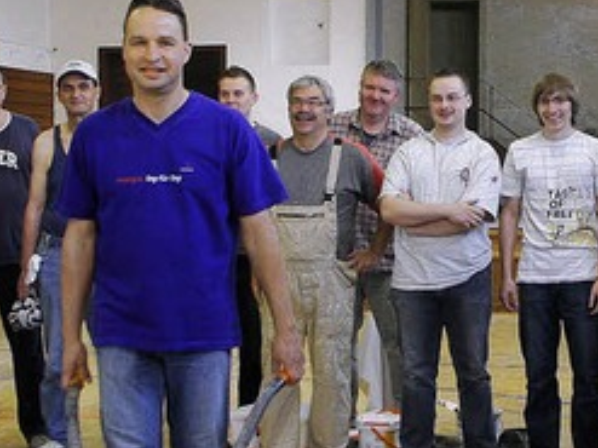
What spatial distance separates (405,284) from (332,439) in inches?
29.7

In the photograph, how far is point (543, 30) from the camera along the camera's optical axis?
1634 cm

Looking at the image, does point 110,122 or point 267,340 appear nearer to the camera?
point 110,122

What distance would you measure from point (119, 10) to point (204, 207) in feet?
35.7

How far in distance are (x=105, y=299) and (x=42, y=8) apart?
11097mm

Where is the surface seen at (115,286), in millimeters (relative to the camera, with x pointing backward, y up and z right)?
(-3293, -151, -434)

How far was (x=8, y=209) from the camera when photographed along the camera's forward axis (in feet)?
19.3

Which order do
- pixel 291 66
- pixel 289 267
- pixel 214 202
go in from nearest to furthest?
pixel 214 202 < pixel 289 267 < pixel 291 66

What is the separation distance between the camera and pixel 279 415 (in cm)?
527

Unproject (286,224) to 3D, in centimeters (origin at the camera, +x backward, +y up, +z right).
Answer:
(-514, 0, -4)

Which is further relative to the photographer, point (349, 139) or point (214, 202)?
point (349, 139)

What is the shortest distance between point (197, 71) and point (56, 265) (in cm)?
847

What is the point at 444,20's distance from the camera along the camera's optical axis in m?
16.7

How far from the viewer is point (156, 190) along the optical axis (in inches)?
127

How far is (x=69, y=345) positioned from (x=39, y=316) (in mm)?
2255

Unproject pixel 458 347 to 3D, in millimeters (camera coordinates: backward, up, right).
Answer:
(-4948, -453, 586)

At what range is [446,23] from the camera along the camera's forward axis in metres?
16.7

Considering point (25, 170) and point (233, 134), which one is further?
point (25, 170)

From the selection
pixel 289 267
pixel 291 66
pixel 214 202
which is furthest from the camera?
pixel 291 66

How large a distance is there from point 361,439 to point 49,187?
1.56 metres

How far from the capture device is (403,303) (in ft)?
16.3

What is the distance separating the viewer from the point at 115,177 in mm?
3245

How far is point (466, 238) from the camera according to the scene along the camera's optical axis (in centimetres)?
491
